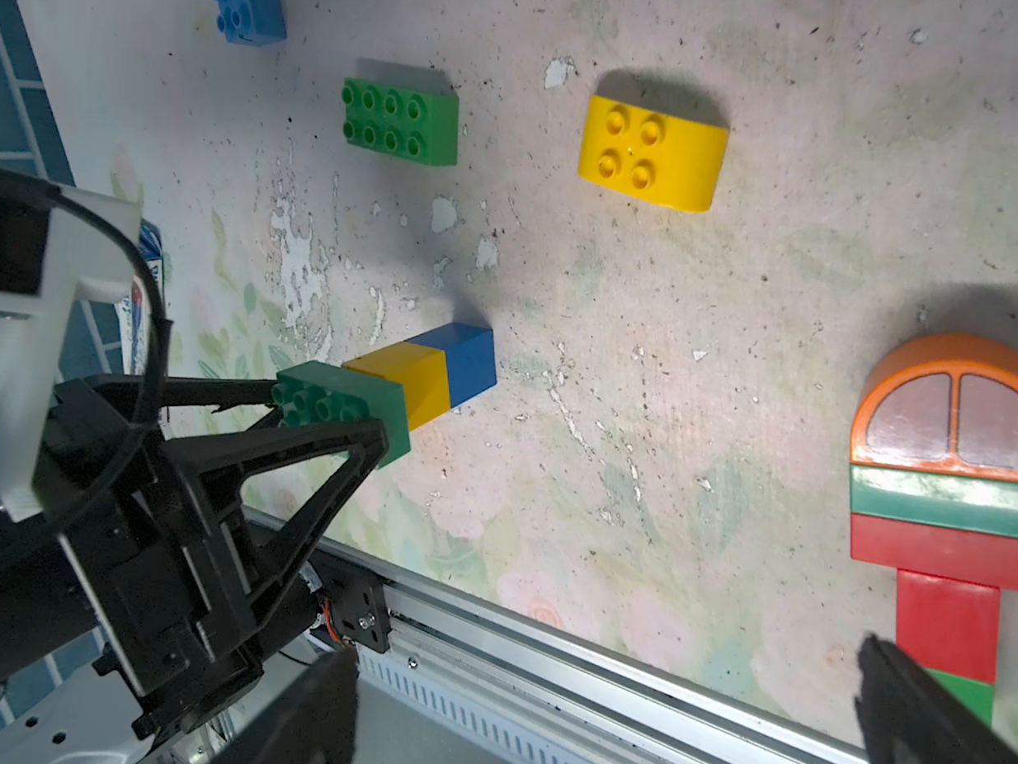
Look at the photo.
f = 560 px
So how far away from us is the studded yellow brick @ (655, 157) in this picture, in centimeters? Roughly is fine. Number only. 22
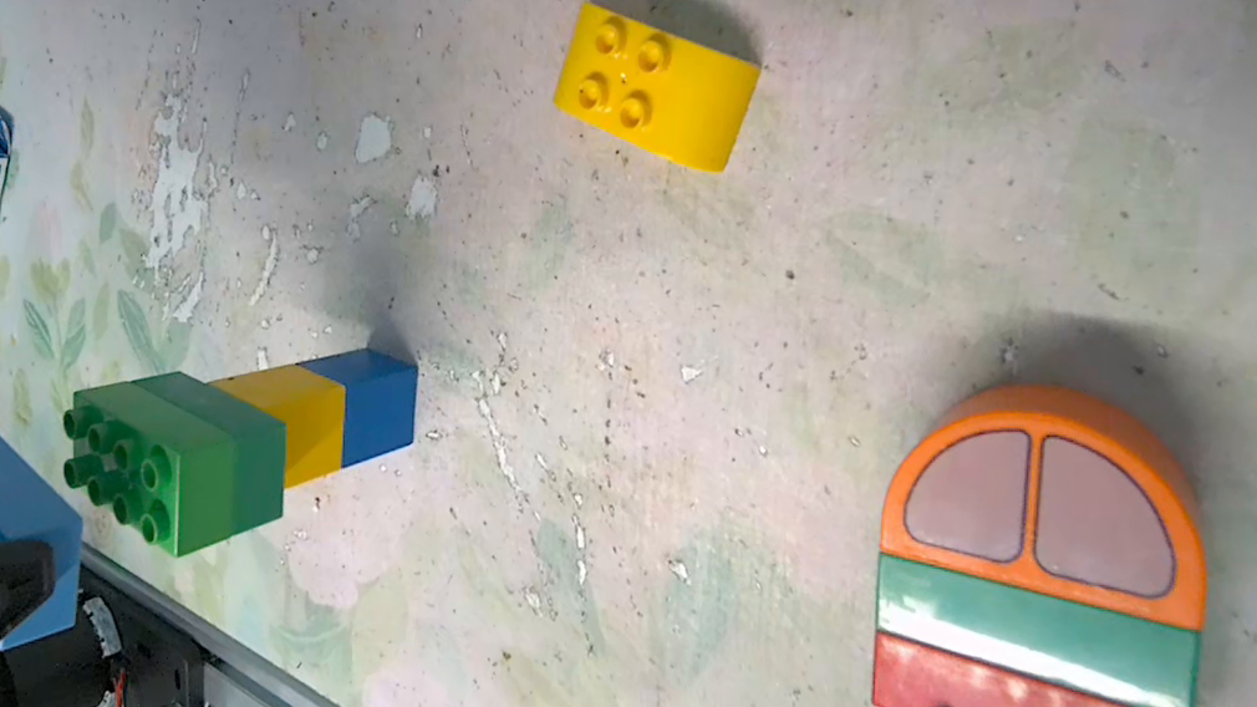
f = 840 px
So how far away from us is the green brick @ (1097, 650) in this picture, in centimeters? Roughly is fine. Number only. 18
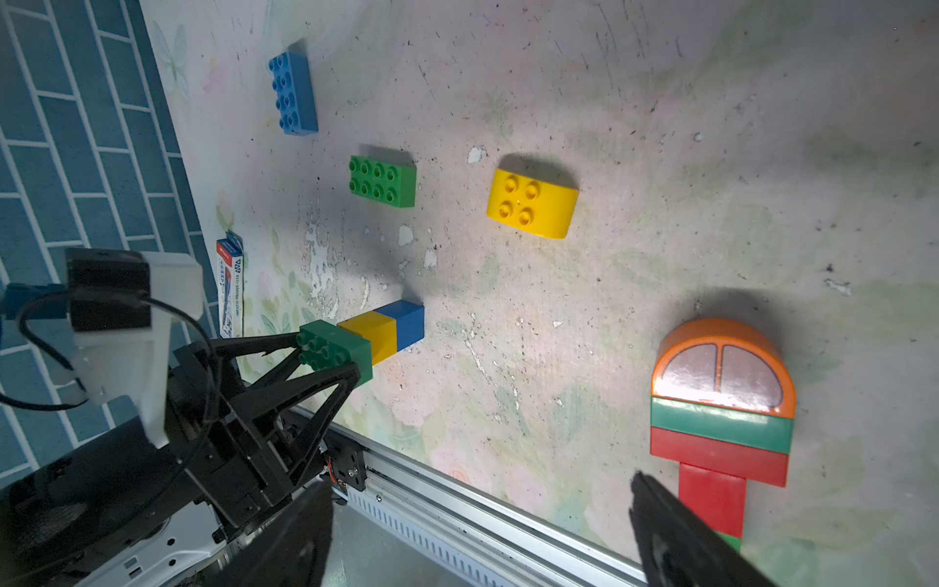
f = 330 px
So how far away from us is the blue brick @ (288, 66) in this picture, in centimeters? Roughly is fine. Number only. 33
